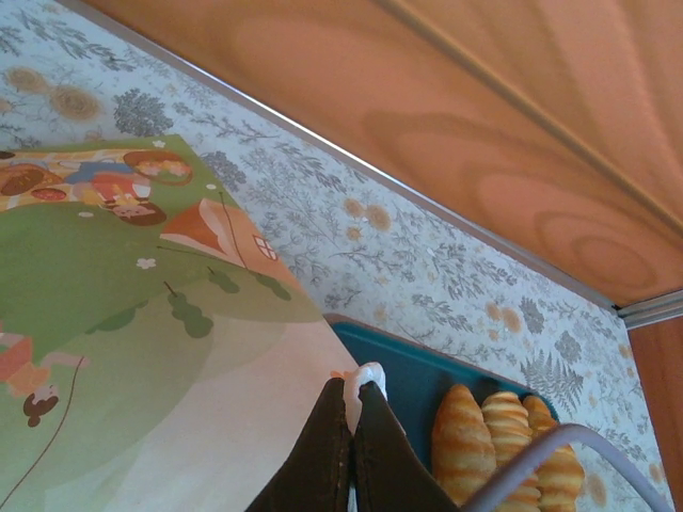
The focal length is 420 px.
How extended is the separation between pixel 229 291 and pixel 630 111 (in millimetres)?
524

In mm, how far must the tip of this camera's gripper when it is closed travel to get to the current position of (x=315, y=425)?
27

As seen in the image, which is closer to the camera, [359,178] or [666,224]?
[359,178]

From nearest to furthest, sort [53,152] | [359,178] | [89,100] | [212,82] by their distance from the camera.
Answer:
[53,152]
[89,100]
[212,82]
[359,178]

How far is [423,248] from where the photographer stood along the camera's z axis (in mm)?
581

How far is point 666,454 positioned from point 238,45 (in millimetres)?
916

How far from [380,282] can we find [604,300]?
1.894 feet

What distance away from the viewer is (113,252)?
0.983 ft

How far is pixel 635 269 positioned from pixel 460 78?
0.540 metres

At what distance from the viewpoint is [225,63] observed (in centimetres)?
51.2

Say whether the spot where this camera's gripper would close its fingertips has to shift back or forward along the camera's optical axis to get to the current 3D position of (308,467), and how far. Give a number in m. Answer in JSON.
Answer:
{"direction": "back", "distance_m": 0.038}

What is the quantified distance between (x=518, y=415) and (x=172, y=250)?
0.415 metres

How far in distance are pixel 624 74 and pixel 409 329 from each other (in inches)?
15.15

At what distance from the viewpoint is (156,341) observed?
274mm

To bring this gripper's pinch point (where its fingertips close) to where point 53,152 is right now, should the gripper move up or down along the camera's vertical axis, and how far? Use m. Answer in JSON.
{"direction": "up", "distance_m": 0.122}

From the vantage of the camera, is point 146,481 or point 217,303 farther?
point 217,303

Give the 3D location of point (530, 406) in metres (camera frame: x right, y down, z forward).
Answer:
(0.242, 0.195, 0.531)

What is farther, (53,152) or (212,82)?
(212,82)

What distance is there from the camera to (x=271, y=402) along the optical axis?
281mm

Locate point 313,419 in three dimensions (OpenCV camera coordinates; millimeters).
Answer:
(-5, 28, 72)

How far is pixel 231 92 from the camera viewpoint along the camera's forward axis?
1.682 feet

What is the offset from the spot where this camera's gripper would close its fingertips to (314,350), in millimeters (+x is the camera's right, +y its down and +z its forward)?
(-23, 40, 222)

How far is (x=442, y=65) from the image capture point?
0.489 m

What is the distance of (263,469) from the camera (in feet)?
0.846

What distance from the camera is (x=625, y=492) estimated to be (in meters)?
0.597

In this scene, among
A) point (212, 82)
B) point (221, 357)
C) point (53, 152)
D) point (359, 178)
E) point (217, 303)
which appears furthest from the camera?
point (359, 178)

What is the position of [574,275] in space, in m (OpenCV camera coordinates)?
(0.454, 0.040, 0.807)
